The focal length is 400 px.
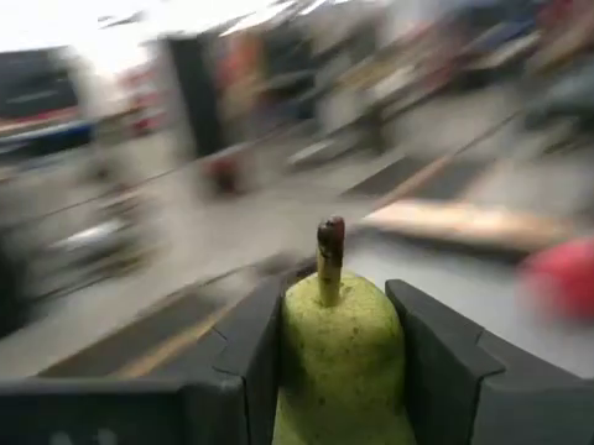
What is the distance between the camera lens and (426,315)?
0.267ft

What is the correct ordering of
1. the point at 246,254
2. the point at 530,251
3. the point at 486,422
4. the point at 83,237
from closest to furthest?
1. the point at 486,422
2. the point at 530,251
3. the point at 246,254
4. the point at 83,237

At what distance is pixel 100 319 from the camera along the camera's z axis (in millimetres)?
2201

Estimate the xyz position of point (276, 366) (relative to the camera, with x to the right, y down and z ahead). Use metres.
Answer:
(-0.004, 0.032, 0.088)

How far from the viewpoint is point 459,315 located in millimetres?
81

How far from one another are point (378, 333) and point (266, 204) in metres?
3.557

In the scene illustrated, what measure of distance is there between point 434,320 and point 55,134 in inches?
131.80

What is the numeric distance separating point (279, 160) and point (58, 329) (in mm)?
2946

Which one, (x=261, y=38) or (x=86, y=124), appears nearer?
(x=86, y=124)

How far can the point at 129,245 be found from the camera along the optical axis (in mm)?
3037

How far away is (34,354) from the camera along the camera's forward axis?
1.995m

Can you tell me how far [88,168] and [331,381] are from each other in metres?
3.456

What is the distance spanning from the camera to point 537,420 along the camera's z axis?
47 millimetres

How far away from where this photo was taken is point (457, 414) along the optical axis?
0.219 feet

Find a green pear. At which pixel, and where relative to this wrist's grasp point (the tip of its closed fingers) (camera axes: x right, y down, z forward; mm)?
(342, 360), offset (-1, 9, -25)

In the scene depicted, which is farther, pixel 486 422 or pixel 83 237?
pixel 83 237

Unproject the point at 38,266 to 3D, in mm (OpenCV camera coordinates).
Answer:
(-1915, 326, 2961)

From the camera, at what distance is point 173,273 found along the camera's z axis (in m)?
2.595
